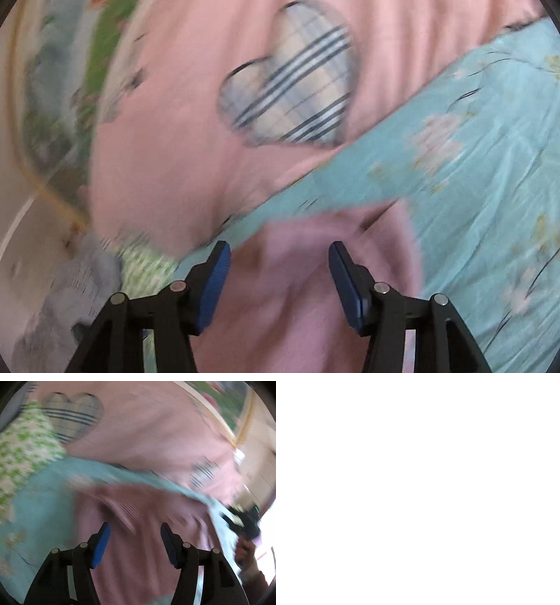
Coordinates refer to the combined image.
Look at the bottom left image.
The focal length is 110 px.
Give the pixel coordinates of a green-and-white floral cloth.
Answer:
(22,449)

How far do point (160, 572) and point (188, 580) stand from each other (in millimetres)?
181

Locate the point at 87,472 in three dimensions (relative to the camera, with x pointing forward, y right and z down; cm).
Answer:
(27.4, -13.8, -6.9)

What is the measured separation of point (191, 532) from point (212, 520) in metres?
0.193

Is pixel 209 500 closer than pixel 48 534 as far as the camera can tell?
No

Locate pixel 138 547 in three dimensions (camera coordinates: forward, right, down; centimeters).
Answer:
(20.8, 0.4, 10.7)

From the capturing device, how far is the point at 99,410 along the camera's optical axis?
0.189 metres

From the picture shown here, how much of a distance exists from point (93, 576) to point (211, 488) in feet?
2.296

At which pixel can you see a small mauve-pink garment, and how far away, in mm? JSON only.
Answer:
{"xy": [138, 544], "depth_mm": 212}

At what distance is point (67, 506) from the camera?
20.2 centimetres

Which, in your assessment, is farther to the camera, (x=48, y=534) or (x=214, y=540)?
(x=214, y=540)

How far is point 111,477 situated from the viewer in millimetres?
306

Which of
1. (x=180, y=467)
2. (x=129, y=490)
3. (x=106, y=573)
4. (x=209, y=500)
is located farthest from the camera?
(x=209, y=500)

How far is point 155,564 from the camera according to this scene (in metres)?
0.191

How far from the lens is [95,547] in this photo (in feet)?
0.241

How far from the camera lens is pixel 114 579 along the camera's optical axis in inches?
5.73

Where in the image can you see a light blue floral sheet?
[43, 505]

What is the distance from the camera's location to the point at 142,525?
0.247 meters

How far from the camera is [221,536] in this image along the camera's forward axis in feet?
1.175

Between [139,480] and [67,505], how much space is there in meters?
0.234
